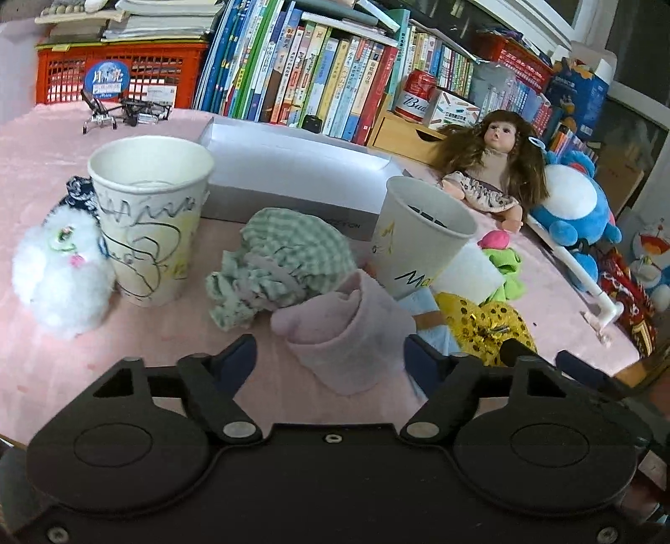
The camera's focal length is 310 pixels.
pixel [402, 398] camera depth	18.8 cm
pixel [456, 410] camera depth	6.5 cm
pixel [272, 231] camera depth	19.5 cm
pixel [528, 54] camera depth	55.4 cm
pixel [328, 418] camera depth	16.3 cm
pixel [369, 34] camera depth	49.5 cm
